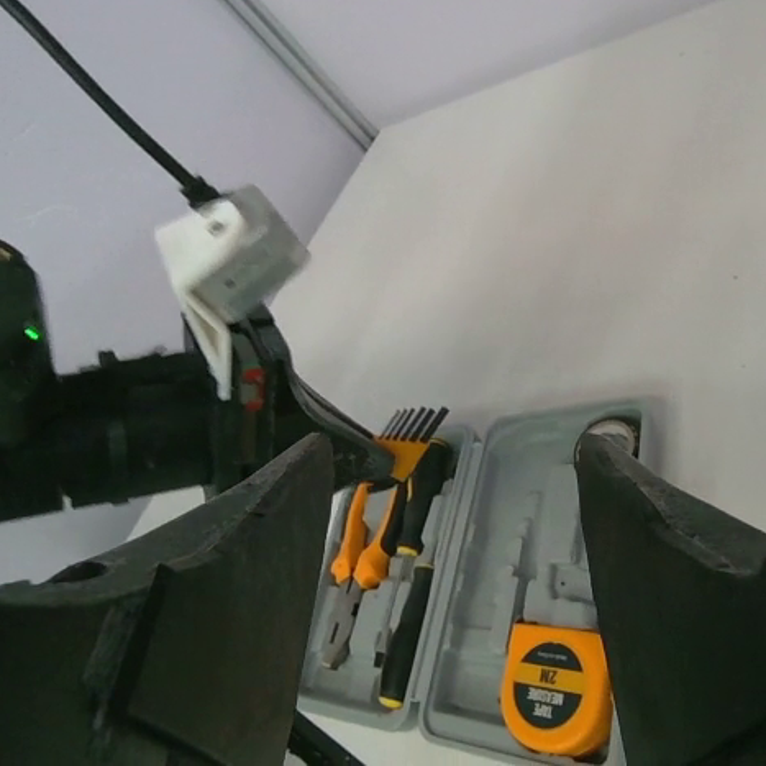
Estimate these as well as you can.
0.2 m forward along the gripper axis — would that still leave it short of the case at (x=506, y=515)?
No.
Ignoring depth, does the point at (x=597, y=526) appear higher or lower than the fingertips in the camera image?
Lower.
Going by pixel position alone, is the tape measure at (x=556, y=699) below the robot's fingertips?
Yes.
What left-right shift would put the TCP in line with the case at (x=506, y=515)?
Right by 1.2 in.
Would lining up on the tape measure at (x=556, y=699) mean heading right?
Yes.
